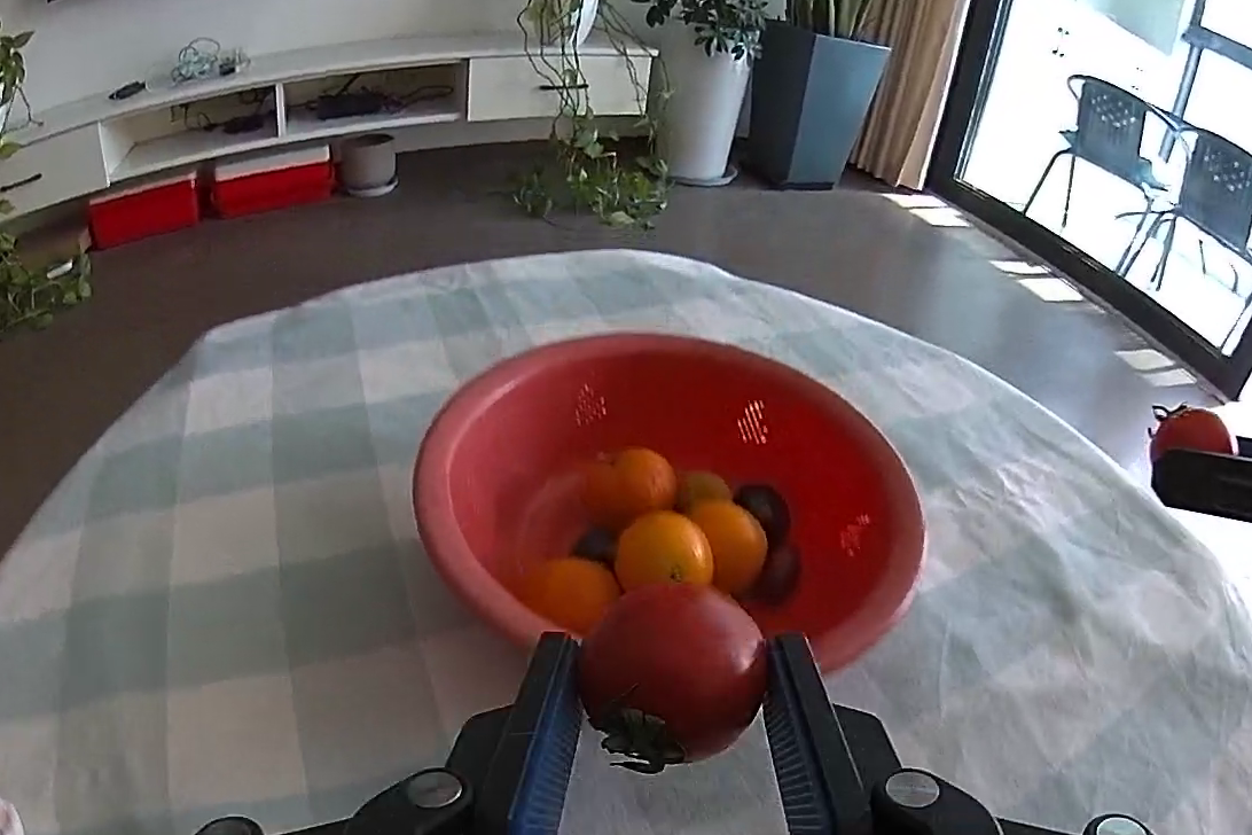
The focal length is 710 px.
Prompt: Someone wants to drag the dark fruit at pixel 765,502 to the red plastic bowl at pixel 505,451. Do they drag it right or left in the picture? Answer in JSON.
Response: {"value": "left"}

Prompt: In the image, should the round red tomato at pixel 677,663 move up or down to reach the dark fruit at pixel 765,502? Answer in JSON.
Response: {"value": "up"}

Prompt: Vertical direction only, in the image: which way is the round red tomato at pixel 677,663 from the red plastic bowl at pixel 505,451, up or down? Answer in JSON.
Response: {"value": "down"}

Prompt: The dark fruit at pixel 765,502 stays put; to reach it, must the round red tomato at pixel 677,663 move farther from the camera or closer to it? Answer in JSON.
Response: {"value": "farther"}

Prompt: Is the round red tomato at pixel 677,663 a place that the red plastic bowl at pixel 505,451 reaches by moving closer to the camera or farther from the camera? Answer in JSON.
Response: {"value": "closer"}

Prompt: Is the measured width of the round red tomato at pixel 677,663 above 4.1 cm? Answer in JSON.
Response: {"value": false}

